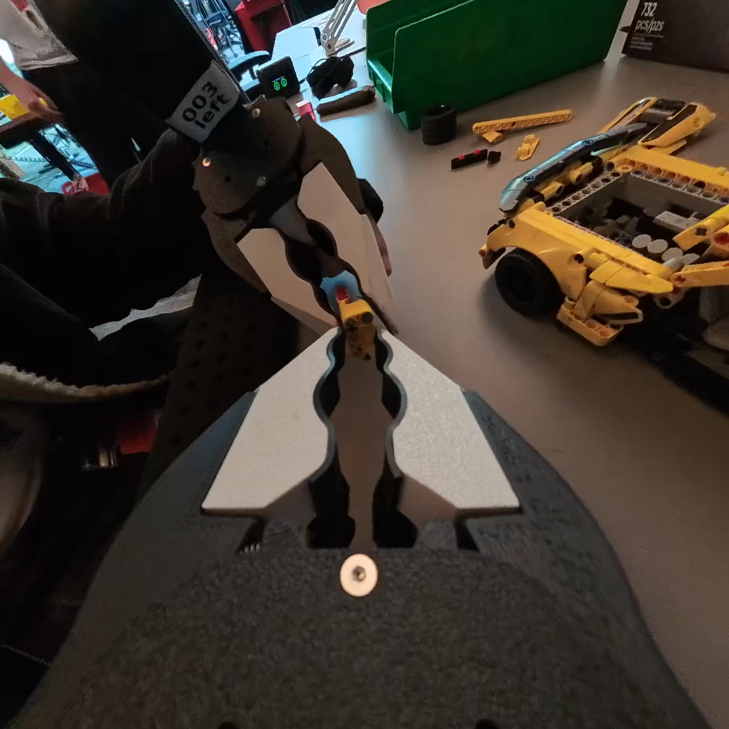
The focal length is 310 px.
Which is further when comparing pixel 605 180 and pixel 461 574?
pixel 605 180

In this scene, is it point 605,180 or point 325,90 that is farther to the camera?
point 325,90

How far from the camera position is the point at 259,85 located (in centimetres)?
72.4

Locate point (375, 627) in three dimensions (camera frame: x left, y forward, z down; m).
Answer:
(-0.002, 0.044, 0.038)

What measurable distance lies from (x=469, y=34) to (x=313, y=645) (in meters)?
0.535

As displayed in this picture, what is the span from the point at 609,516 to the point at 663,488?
0.094ft

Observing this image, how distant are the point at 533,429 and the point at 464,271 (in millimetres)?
140

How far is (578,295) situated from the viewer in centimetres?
16.9

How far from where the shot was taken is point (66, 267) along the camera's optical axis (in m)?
0.291

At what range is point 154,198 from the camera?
0.899 ft

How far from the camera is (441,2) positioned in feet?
1.527

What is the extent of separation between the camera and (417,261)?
27.4 cm

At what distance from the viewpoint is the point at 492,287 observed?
235mm

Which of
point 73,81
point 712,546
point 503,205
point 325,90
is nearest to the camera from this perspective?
point 712,546

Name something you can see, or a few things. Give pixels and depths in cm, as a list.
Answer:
- yellow car [591,256]: 16.0 cm
- loose black tyre [437,124]: 36.5 cm
- green bin [493,51]: 36.9 cm
- yellow beam [520,120]: 34.3 cm

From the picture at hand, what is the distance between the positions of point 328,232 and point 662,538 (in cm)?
21.1

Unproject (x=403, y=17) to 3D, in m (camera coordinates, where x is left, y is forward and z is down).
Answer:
(-0.061, 0.472, -0.536)

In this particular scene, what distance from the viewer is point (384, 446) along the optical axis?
186mm
